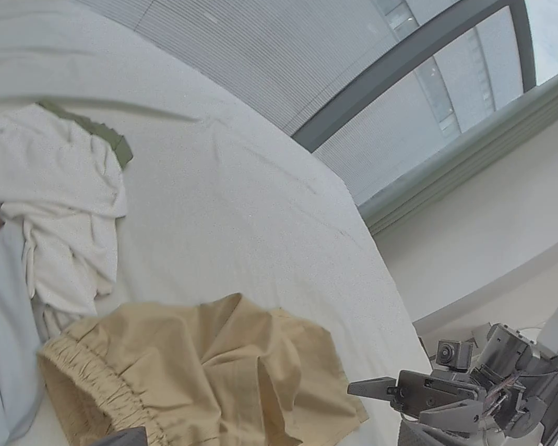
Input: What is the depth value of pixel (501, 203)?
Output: 172.3 centimeters.
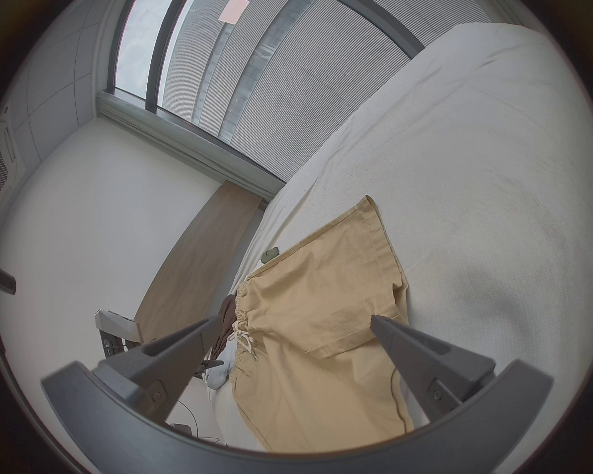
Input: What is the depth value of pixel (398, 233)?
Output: 18.9 centimeters.
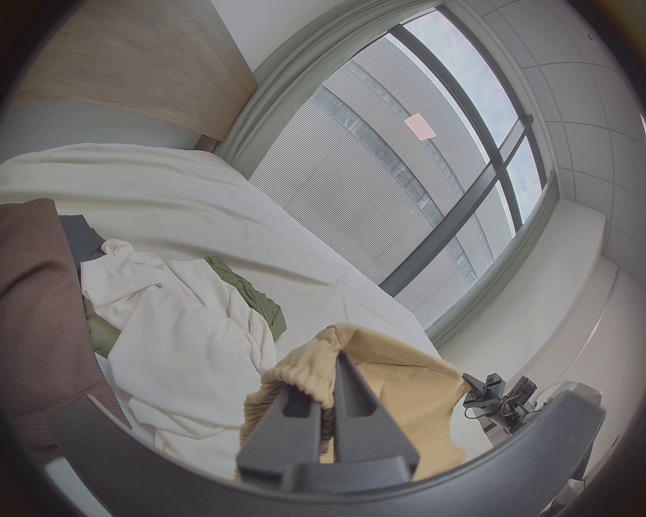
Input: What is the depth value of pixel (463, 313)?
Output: 141.5 centimeters.
